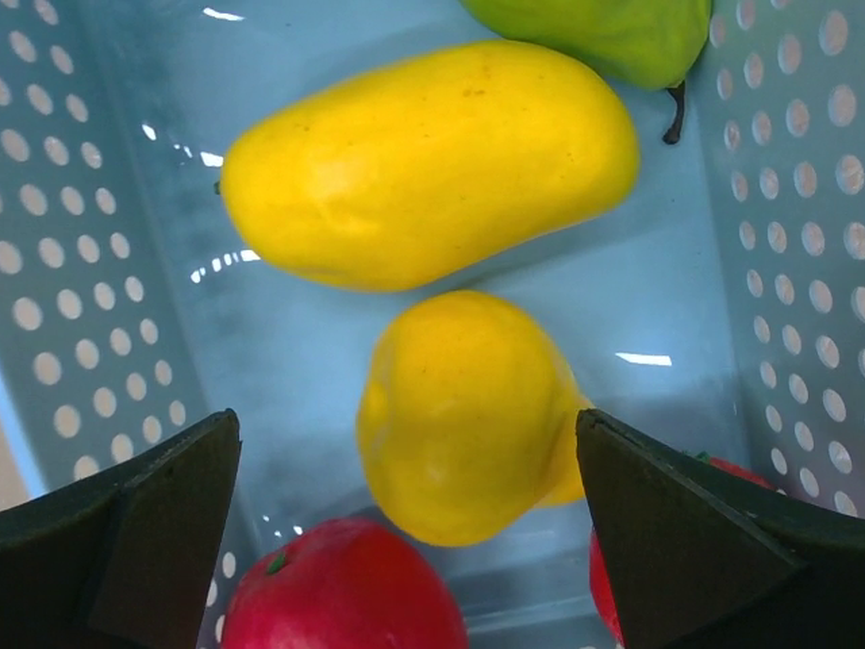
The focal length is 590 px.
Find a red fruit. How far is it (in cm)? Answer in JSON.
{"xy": [345, 595], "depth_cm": 16.7}
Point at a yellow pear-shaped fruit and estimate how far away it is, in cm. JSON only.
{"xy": [466, 413], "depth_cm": 14.9}
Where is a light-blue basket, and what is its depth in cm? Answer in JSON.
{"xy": [20, 271], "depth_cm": 15.0}
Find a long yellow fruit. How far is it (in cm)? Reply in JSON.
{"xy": [427, 162], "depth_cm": 14.8}
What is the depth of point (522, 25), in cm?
15.0
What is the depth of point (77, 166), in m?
0.18
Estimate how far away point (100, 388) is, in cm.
16.9
